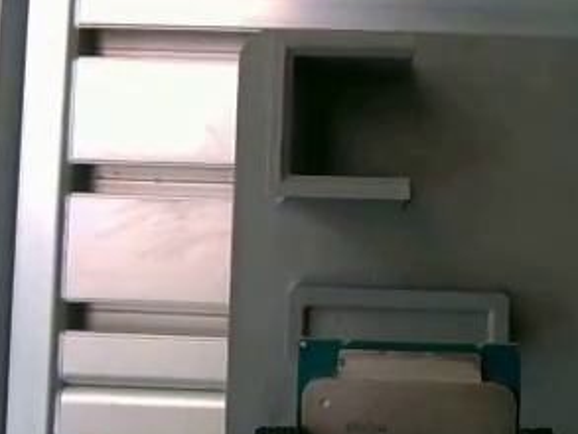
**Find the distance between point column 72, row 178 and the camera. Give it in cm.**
Its depth is about 23.6 centimeters.

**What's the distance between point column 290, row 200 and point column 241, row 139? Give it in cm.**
About 2.2 centimeters, straight-line.

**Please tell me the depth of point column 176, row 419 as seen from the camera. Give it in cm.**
It's 23.3 centimeters away.

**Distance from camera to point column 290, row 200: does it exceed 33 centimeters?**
No

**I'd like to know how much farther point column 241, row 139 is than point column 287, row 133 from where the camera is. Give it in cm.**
Around 4.1 centimeters, I think.

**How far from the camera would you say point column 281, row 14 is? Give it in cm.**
Its depth is about 22.6 centimeters.

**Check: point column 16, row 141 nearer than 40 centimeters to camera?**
Yes

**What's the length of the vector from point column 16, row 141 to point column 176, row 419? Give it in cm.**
Around 9.3 centimeters, point to point.

